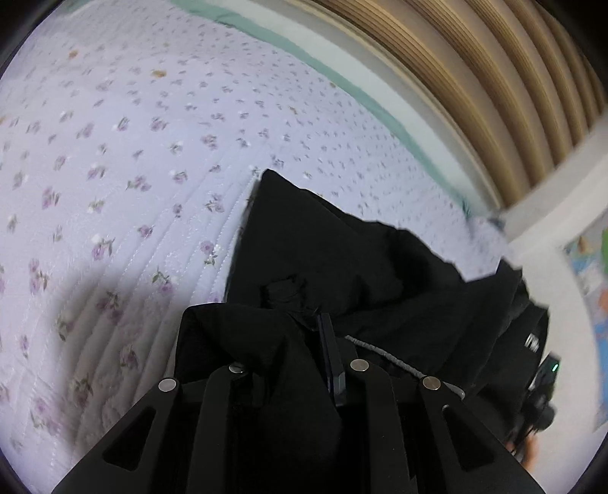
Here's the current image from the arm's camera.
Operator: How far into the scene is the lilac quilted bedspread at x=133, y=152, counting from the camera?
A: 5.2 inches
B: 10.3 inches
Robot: A: 5.2 inches
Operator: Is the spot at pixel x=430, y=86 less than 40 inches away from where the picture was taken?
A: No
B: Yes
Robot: B: Yes
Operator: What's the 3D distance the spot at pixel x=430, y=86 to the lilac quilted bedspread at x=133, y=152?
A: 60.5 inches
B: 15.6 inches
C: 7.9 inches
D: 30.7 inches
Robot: D: 30.7 inches
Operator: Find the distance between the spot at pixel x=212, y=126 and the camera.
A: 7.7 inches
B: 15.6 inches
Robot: A: 7.7 inches
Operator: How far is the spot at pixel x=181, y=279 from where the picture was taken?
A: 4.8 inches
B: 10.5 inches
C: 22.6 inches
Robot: A: 4.8 inches
